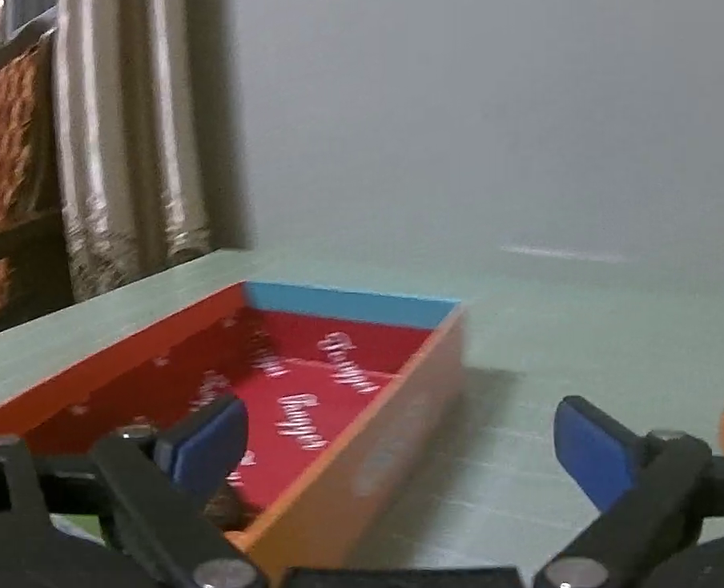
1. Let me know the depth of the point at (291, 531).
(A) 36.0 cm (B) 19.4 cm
B
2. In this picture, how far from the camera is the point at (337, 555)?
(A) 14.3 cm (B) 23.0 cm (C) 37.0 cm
B
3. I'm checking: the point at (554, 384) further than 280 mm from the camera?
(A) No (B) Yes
B
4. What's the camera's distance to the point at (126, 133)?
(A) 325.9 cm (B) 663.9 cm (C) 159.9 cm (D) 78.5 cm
D
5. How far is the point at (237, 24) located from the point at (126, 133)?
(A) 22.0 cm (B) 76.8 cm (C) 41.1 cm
A
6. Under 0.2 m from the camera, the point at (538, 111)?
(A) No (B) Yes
A
